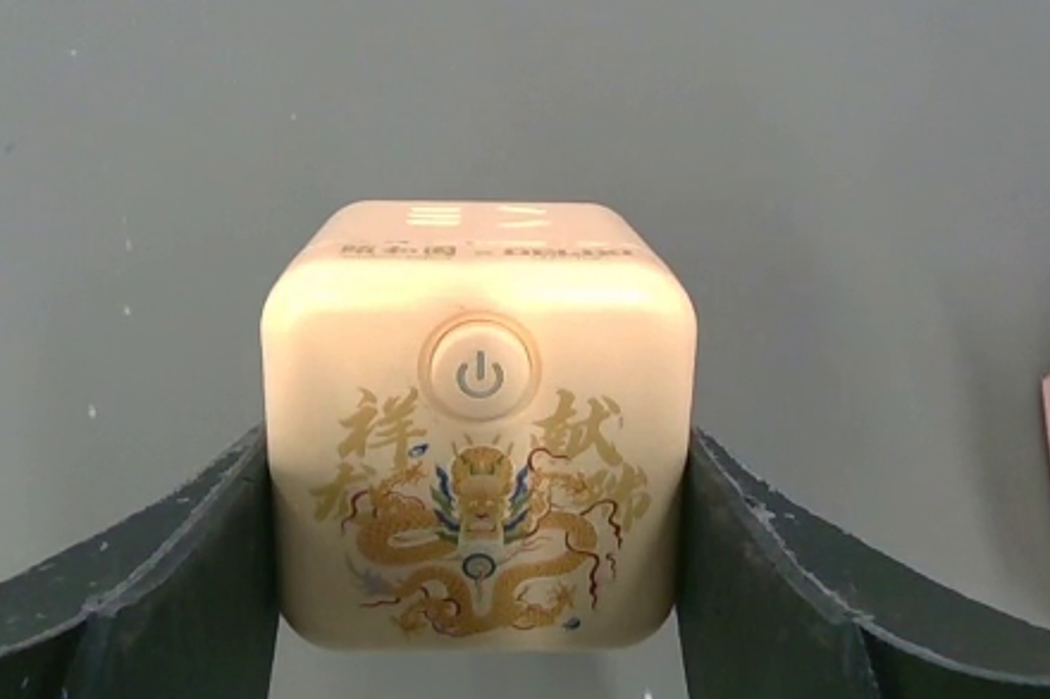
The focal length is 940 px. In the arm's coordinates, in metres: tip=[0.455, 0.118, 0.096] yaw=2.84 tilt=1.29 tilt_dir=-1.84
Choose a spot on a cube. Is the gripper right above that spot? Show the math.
Cube: pixel (478, 421)
Where the gripper would land: (484, 447)
Offset right in the picture ~ 0.002 m
Offset up in the picture ~ -0.004 m
Picture right, in the arm's axes = (cos(yaw), sin(yaw)) = (cos(2.84), sin(2.84)) = (-0.955, 0.297)
Picture up, in the arm's axes = (-sin(yaw), cos(yaw)) = (-0.297, -0.955)
Move = offset right * picture right + offset up * picture up = 0.002 * (-0.955, 0.297) + (-0.004) * (-0.297, -0.955) = (-0.001, 0.004) m
Target = tip + move = (0.455, 0.118) + (-0.001, 0.004) = (0.454, 0.122) m
Distance to move = sqrt((-0.001)**2 + 0.004**2) = 0.004 m
Lined up (within 0.02 m)? 0.004 < 0.02, so yes
